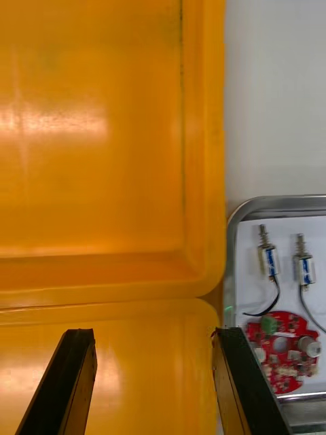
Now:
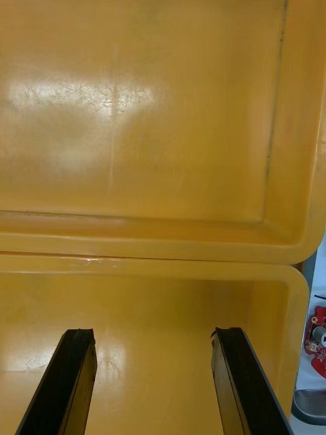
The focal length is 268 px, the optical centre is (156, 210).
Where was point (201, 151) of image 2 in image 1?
[115, 187]
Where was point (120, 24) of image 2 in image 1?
[19, 69]
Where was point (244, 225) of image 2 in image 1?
[164, 255]
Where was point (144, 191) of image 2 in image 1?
[63, 230]
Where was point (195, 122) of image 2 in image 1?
[106, 159]
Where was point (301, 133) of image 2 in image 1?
[197, 169]
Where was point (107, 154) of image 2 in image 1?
[22, 198]
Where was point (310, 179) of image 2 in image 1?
[204, 216]
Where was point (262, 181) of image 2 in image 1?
[179, 210]
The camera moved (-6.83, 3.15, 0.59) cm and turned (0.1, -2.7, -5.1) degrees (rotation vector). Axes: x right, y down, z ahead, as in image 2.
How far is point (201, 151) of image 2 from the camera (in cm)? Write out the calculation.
Match in image 1: (115, 187)
Lens distortion: small
With the camera's turn undone = (115, 187) rotated by (-0.1, 2.7, 5.1) degrees = (130, 185)
Shift in x = 130 − 201 = -71 px
Pixels from centre = 130 − 156 = -26 px
Depth = (focal length × move right − pixels from centre × move ahead) / shift = (268 × (-6.83) − (-26) × 0.59) / (-71) = (-1830.44 − (-15.34)) / (-71) = -1815.1 / (-71) = 25.6 cm
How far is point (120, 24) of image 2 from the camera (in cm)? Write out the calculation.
Match in image 1: (19, 69)
Lens distortion: too large to triangulate
Estimated depth ≈ 23.8 cm
